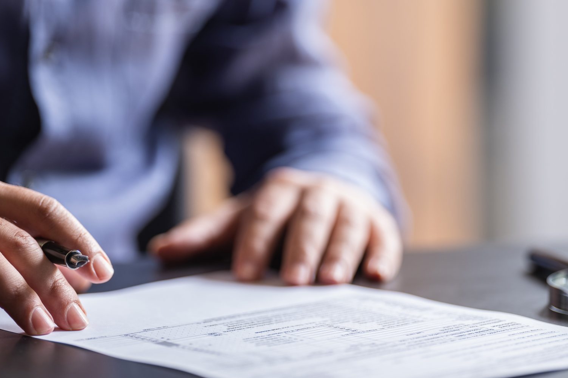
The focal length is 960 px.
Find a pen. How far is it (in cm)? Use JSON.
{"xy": [62, 254], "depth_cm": 58.2}
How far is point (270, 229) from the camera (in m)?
0.792
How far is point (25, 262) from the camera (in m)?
0.582
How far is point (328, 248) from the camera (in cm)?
77.0
